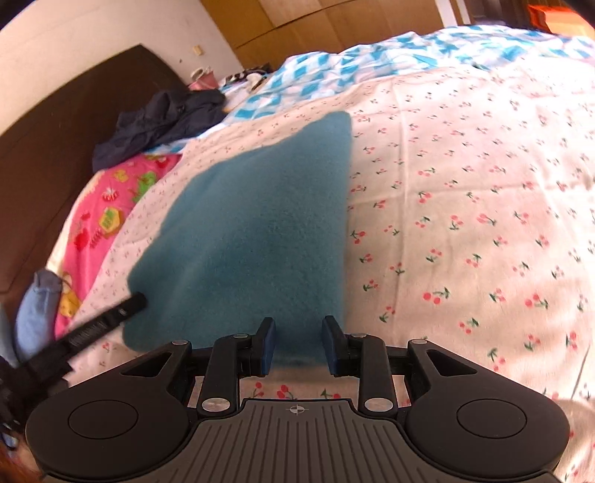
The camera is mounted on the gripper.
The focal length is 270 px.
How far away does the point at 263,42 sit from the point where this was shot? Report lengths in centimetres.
~168.8 centimeters
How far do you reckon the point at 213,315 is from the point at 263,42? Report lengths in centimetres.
~228.4 centimeters
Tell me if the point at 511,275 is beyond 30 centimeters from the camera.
no
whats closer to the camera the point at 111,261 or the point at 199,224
the point at 199,224
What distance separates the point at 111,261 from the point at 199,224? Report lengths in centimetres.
~37.4 centimeters
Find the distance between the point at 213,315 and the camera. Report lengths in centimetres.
~18.9 centimeters
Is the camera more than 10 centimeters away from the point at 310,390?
yes
